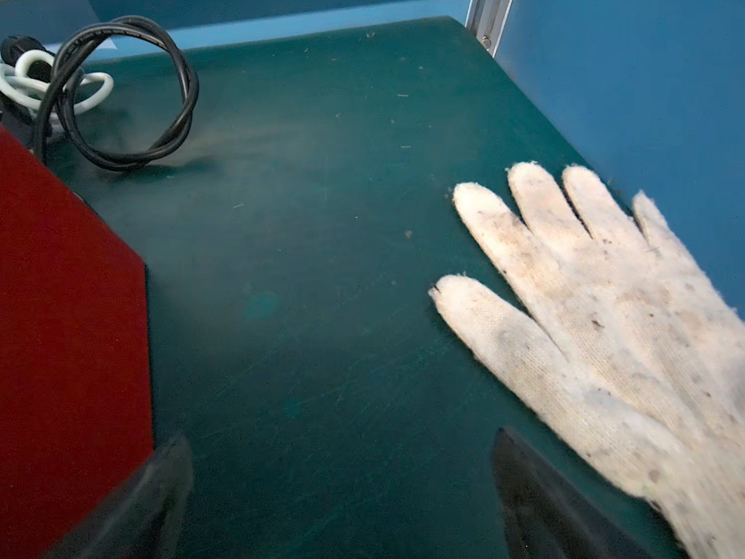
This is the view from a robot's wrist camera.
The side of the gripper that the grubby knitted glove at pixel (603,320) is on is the right.
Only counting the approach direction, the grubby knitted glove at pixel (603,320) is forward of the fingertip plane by 0.09 m.
